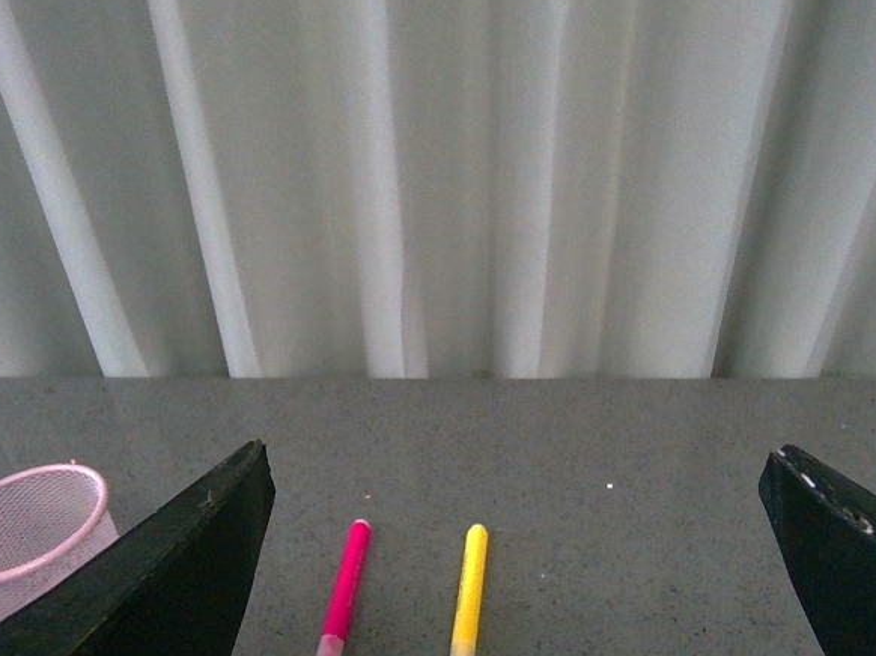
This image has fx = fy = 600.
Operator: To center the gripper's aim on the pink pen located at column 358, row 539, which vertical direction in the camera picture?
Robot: Down.
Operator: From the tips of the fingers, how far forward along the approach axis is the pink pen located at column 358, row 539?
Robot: Roughly 227 mm.
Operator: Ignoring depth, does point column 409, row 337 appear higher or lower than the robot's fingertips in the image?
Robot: In the image, point column 409, row 337 appears higher than the robot's fingertips.
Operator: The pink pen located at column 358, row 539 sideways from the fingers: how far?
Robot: 82 mm to the left to line up with the pink pen located at column 358, row 539.
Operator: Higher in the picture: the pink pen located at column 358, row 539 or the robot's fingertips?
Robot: In the picture, the robot's fingertips appear higher than the pink pen located at column 358, row 539.
